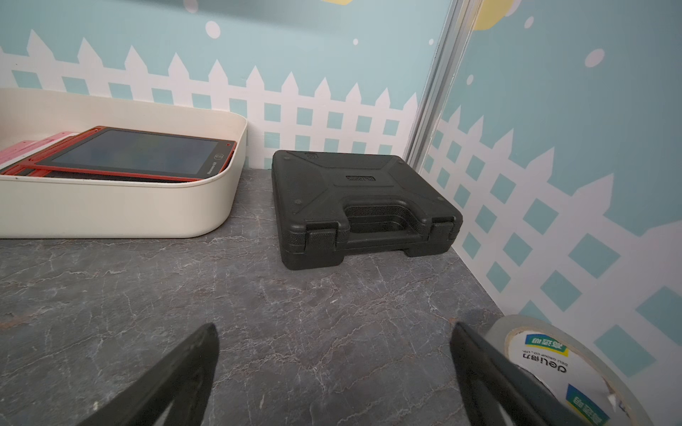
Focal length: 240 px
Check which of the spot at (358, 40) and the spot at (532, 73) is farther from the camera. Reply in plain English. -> Between the spot at (532, 73) and the spot at (358, 40), the one that lies farther from the camera is the spot at (358, 40).
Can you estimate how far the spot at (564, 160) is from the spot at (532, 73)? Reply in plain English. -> The straight-line distance between the spot at (532, 73) and the spot at (564, 160) is 0.115 metres.
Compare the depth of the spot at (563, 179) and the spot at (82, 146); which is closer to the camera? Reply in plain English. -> In the comparison between the spot at (563, 179) and the spot at (82, 146), the closer to the camera is the spot at (563, 179).
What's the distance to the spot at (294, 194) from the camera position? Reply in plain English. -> Relative to the camera, the spot at (294, 194) sits at a depth of 0.287 metres.
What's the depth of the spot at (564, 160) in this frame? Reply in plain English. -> The distance between the camera and the spot at (564, 160) comes out to 0.265 metres.
